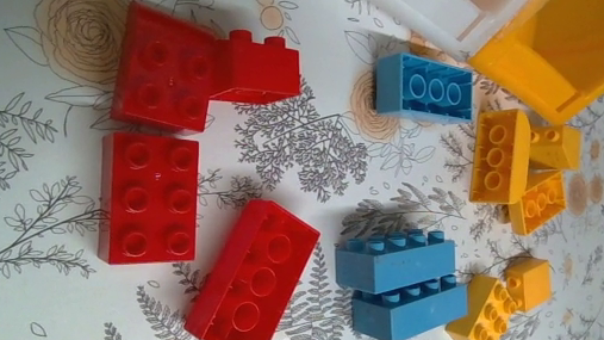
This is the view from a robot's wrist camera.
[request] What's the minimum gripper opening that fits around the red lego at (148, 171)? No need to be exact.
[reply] approx. 33 millimetres
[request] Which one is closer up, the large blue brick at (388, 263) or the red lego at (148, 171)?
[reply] the red lego
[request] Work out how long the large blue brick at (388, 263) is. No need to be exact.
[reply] approx. 69 millimetres
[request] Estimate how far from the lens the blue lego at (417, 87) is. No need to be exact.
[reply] approx. 264 millimetres
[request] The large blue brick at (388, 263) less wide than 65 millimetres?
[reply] yes
